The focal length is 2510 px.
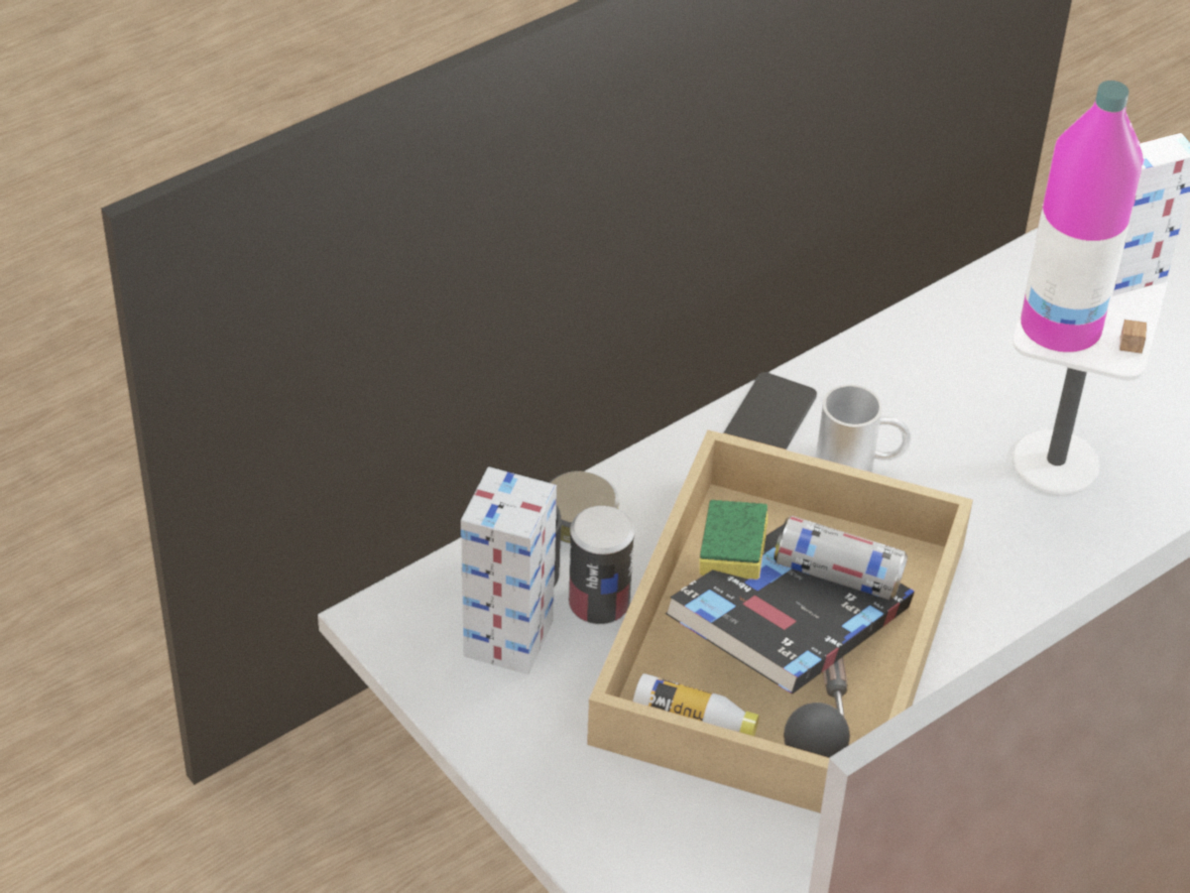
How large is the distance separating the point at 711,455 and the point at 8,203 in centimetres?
181.4

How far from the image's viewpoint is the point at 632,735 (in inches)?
99.01

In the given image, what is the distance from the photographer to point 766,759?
246.9cm

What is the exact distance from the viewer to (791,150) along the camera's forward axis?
3323 mm

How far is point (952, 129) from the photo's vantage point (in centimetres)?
353.8

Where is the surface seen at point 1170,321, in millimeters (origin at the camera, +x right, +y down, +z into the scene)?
(691, -149, 3012)

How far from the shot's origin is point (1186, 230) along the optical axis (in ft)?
10.265

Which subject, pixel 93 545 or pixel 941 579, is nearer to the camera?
pixel 941 579

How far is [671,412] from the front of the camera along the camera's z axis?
11.563 ft

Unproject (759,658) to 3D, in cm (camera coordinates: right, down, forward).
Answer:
(16.5, 21.3, 252.4)

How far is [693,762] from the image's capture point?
251.2 cm

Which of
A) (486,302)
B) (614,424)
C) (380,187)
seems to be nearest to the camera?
(380,187)

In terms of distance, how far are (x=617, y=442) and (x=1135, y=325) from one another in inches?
40.36

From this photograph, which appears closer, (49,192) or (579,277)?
(579,277)

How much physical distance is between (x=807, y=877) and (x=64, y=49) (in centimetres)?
255.3

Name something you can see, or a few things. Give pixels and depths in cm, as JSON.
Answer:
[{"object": "ball", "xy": [817, 729], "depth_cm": 249.0}, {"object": "box", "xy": [508, 570], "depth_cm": 250.2}]

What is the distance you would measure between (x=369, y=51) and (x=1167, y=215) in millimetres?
2137

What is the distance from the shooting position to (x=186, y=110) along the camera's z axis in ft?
14.187
